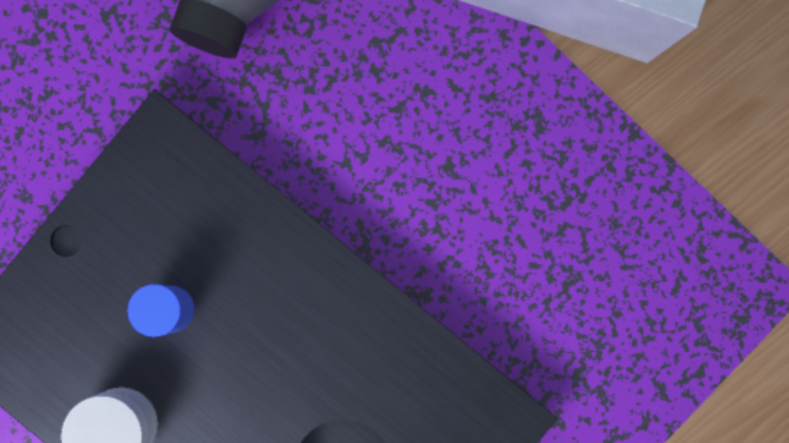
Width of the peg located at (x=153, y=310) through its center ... 2.0cm
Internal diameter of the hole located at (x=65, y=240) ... 1.3cm
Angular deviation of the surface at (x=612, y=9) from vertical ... 0 degrees
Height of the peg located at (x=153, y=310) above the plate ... 3.9cm
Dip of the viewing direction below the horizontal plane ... 84 degrees
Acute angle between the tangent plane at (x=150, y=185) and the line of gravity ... 90 degrees
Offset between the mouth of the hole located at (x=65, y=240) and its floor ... 0.4cm
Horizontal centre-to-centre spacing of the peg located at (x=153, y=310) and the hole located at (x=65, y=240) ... 5.3cm
